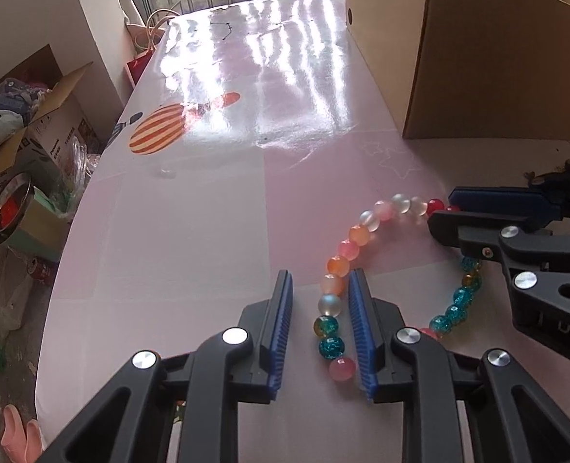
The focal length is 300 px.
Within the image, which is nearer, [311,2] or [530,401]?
[530,401]

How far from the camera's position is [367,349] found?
7.7 cm

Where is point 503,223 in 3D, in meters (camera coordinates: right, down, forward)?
(0.087, -0.001, 0.096)

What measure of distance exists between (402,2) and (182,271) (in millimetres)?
201

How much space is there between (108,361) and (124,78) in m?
1.184

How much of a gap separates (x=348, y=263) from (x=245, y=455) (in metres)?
0.102

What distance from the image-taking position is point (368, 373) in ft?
0.238

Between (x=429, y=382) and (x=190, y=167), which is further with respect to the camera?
(x=190, y=167)

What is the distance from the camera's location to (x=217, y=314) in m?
0.139

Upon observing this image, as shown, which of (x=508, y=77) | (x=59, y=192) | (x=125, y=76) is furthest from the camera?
(x=125, y=76)

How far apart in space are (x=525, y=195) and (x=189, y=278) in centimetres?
16.3

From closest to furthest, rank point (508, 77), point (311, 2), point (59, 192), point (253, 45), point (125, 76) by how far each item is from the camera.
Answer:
point (508, 77) → point (253, 45) → point (311, 2) → point (59, 192) → point (125, 76)

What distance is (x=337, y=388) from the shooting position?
0.114 meters

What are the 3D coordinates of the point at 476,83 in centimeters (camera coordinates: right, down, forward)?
(11.6, -9.0, 13.8)

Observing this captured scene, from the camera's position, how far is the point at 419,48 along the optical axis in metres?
0.126

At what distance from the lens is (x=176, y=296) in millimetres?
146

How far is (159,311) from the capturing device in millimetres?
142

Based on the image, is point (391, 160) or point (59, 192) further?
point (59, 192)

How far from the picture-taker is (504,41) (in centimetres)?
10.9

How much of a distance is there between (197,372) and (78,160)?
0.956 meters

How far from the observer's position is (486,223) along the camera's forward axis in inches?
4.05

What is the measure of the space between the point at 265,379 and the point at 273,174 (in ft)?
0.439

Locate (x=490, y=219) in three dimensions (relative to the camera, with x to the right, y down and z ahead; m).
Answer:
(0.083, -0.003, 0.101)
